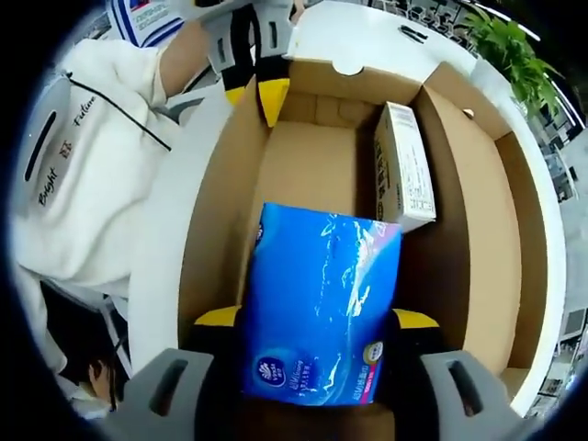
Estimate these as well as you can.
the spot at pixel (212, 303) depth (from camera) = 11 centimeters
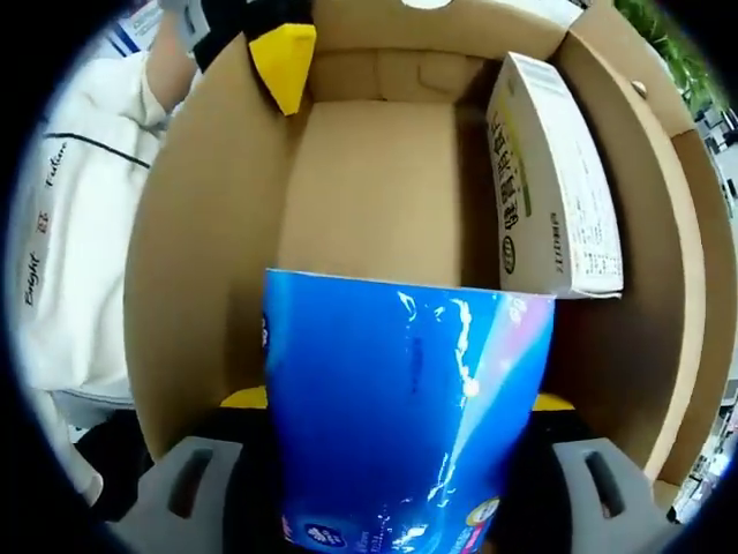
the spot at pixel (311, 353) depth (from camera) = 6 centimeters
